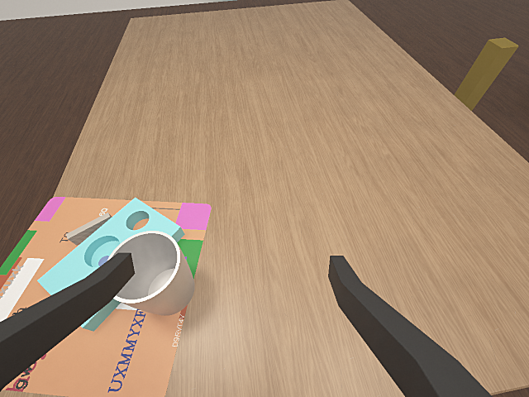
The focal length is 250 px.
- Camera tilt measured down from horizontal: 53 deg
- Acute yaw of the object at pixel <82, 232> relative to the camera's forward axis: 54 deg
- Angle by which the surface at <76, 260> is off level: 0 deg
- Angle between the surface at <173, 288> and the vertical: 2 deg
